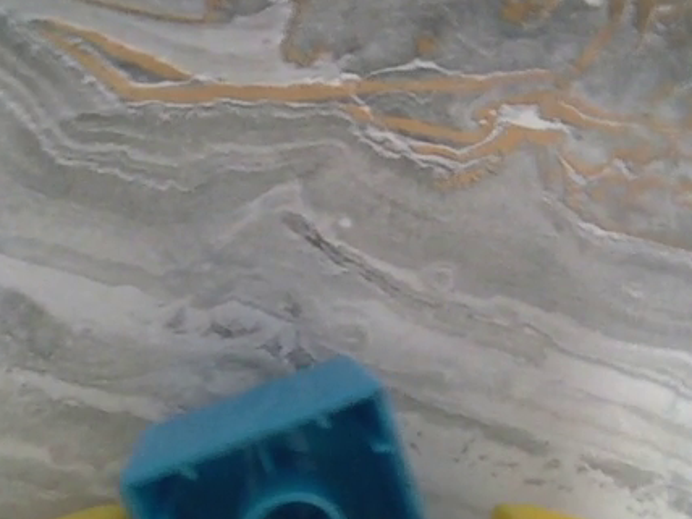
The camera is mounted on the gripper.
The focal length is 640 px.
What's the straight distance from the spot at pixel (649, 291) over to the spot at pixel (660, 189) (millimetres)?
Roughly 16 mm in a straight line.
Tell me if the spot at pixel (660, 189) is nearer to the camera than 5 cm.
no
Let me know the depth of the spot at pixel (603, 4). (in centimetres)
Looks like 10.1 cm.
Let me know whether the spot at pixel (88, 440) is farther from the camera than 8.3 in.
no
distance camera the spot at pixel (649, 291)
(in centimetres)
It's 10.4 cm away.
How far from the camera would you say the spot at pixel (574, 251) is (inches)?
Approximately 4.0 in.
